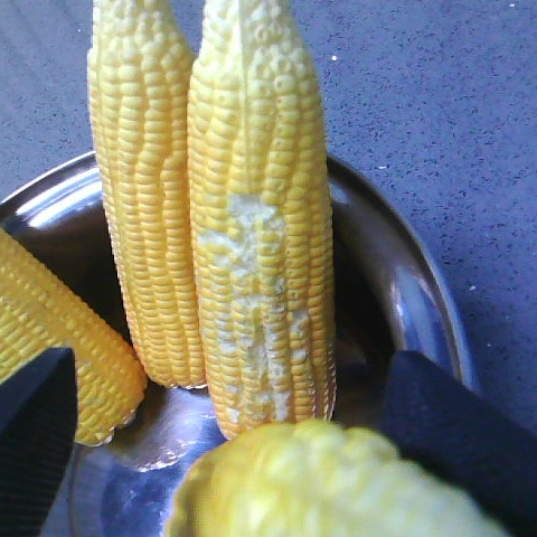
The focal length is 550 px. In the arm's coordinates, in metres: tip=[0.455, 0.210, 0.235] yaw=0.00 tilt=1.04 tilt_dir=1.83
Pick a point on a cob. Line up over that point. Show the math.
Cob: at (262, 241)
Where the gripper would land: (380, 526)
Offset right in the image: about -0.002 m
Offset up in the image: about 0.058 m
Image right, in the arm's axes = (cos(yaw), sin(yaw)) = (cos(0.00), sin(0.00)) = (1.000, 0.000)
Image up, in the arm's axes = (-sin(yaw), cos(yaw)) = (0.000, 1.000)
Move = offset right * image right + offset up * image up = -0.002 * (1.000, 0.000) + 0.058 * (0.000, 1.000) = (-0.002, 0.058) m
New position = tip + move = (0.455, 0.210) + (-0.002, 0.058) = (0.453, 0.268) m
Distance to move = sqrt((-0.002)^2 + 0.058^2) = 0.058 m
Lined up to begin with (within 0.02 m)? 0.058 >= 0.02, so no
